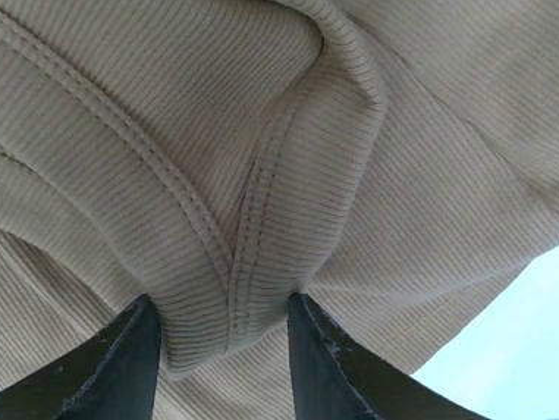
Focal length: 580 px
Prompt: Could you figure out which of the spot at column 546, row 369 and the spot at column 391, row 74 is farther away?
(A) the spot at column 391, row 74
(B) the spot at column 546, row 369
Response: B

Prompt: How far is the spot at column 547, row 106 located from the spot at column 546, row 369?
(A) 168 mm
(B) 112 mm
Response: B

Prompt: How far is the spot at column 57, row 81 from where the picture was taken?
(A) 426 mm
(B) 115 mm
(C) 222 mm
Response: B

Prompt: The spot at column 547, row 106 is less than 200 mm from camera, true?
(A) Yes
(B) No
Response: A

Prompt: Estimate the distance that separates the spot at column 57, row 81 and the spot at column 264, row 46.
(A) 45 mm
(B) 63 mm
Response: A

